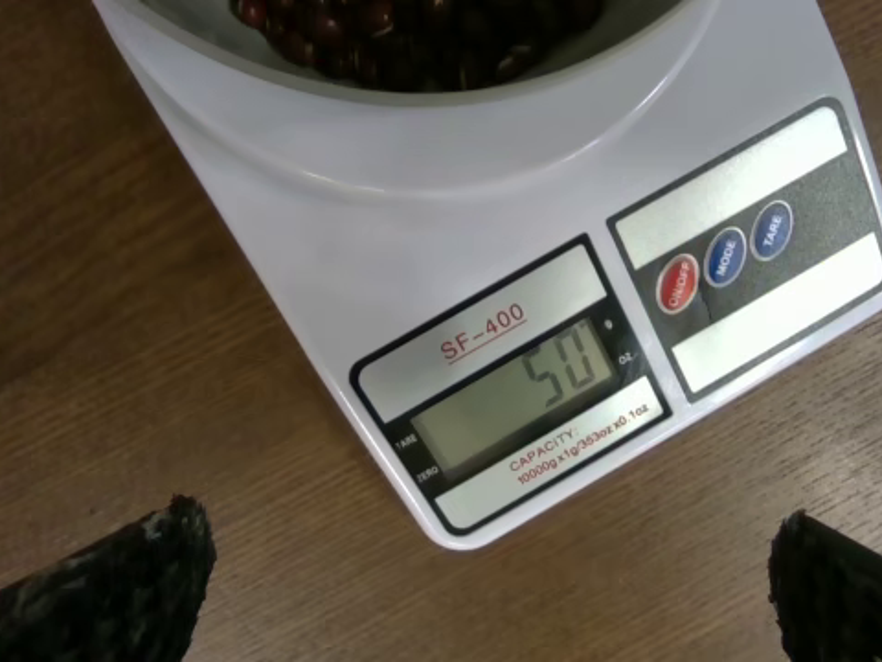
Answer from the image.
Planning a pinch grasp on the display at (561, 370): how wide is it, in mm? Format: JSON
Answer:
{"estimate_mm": 17}
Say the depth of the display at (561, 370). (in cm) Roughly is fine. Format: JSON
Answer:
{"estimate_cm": 15}
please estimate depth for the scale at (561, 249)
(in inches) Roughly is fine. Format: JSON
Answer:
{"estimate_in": 6}
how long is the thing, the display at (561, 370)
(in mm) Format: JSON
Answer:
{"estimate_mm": 51}
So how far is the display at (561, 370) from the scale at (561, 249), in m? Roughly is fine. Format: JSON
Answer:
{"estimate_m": 0.03}
